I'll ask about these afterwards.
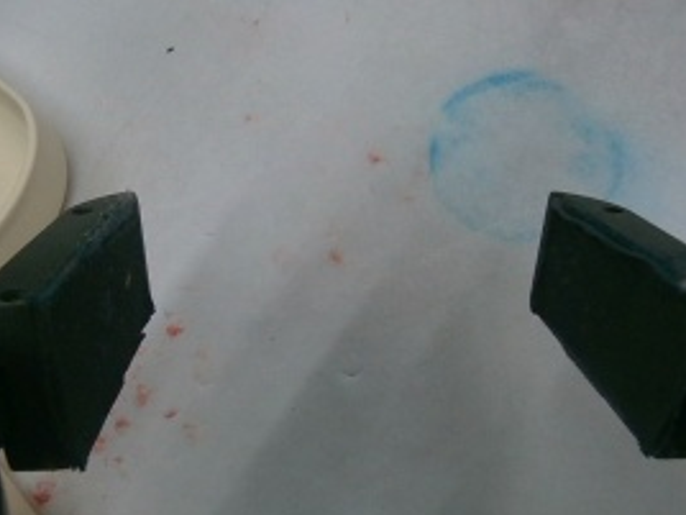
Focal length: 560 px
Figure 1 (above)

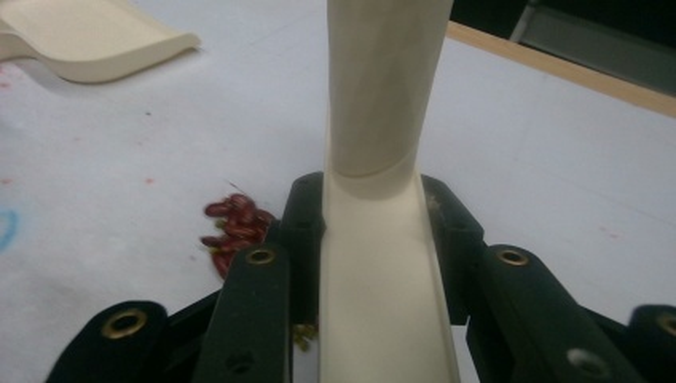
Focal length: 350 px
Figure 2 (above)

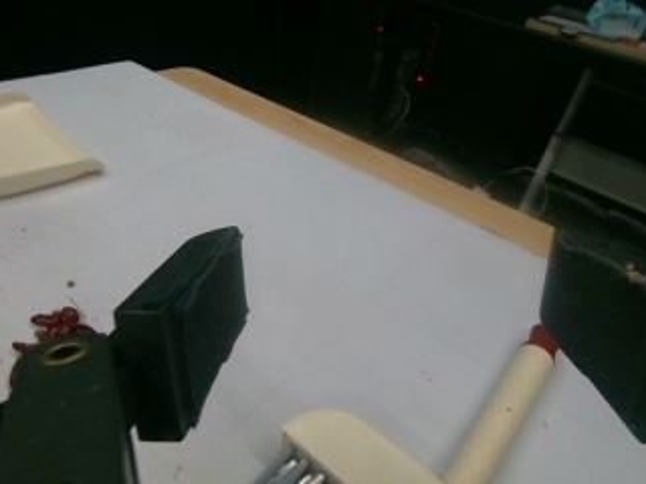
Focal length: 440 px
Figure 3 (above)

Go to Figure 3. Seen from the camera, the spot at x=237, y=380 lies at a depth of 10.0 inches.
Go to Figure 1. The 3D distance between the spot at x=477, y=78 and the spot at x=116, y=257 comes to 4.2 inches.
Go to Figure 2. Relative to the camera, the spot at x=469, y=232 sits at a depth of 3.1 inches.
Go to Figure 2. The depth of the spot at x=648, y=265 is 7.8 inches.
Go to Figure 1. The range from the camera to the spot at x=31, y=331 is 2.7 inches.
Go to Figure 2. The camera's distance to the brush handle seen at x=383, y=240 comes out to 3.3 inches.
